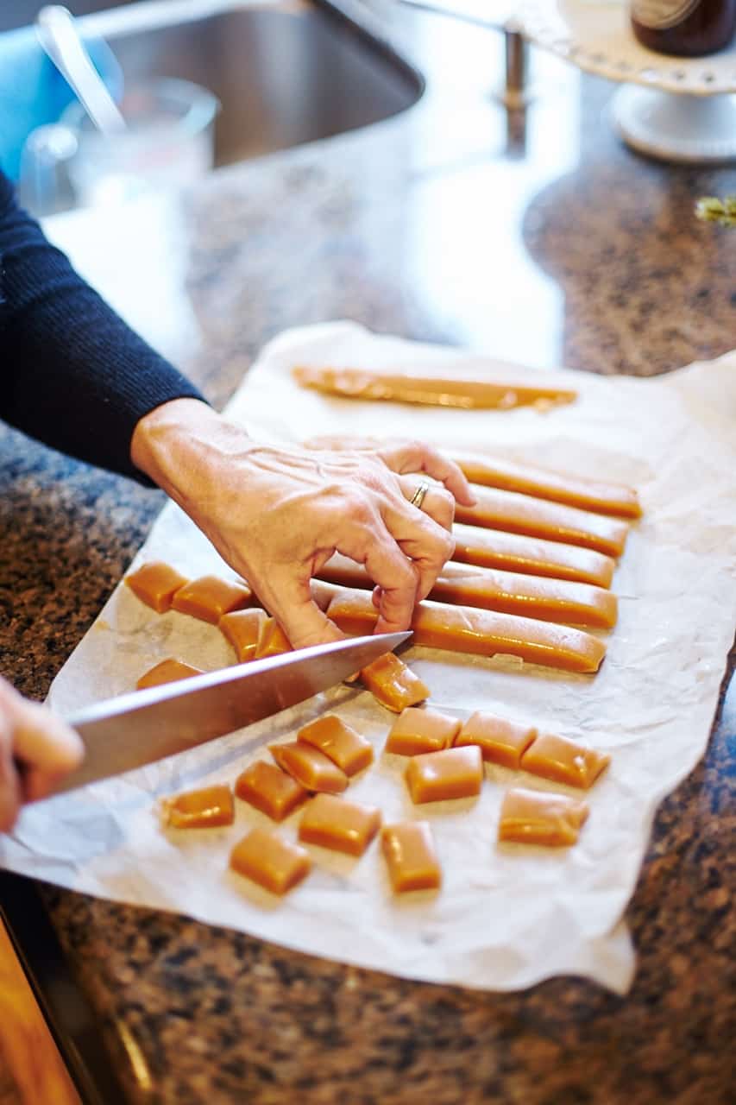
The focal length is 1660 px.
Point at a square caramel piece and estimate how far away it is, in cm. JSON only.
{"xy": [540, 817], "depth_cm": 65.2}
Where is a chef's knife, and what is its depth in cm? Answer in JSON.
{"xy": [210, 705], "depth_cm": 67.6}
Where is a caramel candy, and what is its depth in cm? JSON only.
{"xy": [500, 594], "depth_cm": 76.1}
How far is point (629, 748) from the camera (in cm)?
68.6
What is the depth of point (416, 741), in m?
0.69
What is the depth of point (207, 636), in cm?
75.7
